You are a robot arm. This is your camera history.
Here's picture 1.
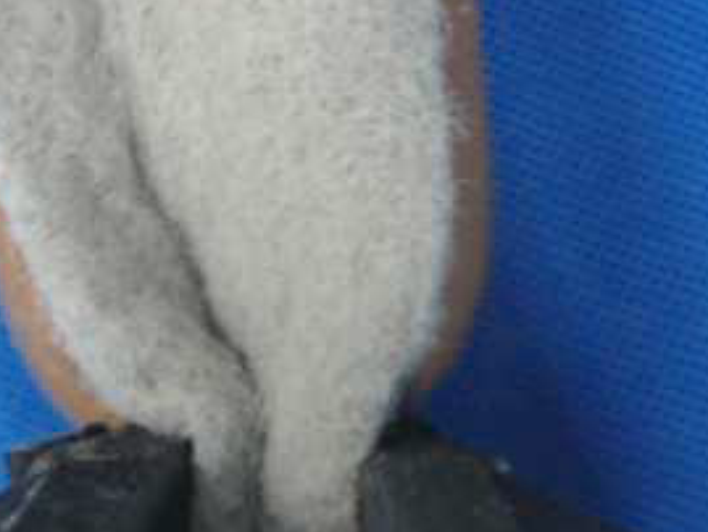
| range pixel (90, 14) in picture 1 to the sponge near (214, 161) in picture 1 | 18mm |
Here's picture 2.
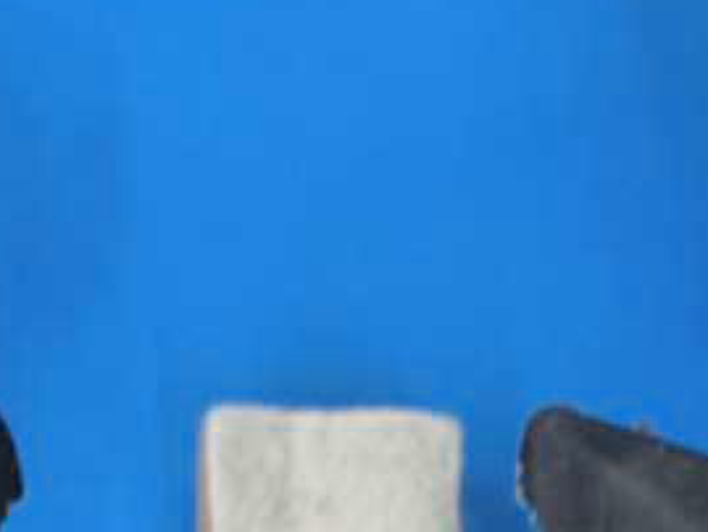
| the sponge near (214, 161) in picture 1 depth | 156mm |
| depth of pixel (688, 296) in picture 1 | 173mm |
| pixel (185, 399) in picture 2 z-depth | 393mm |
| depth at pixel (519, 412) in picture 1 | 170mm |
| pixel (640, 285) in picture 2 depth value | 416mm |
